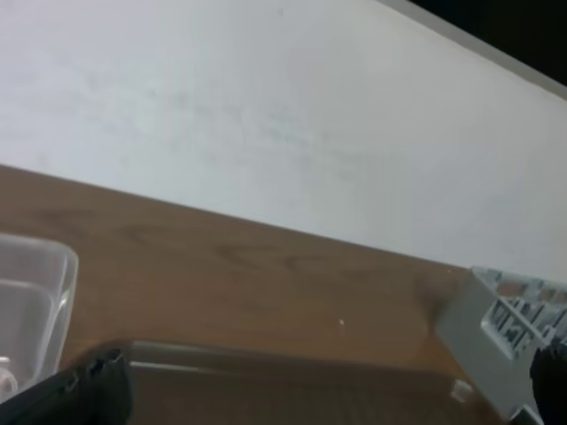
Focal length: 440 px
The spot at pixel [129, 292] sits 43.7 cm from the camera.
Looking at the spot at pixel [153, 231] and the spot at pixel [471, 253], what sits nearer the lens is the spot at pixel [153, 231].
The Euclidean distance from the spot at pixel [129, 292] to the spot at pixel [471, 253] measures 63.3 cm.
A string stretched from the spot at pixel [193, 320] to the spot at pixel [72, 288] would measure 17.5 cm.
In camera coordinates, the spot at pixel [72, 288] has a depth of 27.2 cm.
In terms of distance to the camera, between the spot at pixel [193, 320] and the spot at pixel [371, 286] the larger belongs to the spot at pixel [371, 286].
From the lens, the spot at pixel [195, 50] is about 55.7 cm away.
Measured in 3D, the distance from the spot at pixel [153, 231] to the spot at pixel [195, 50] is 23.2 cm.
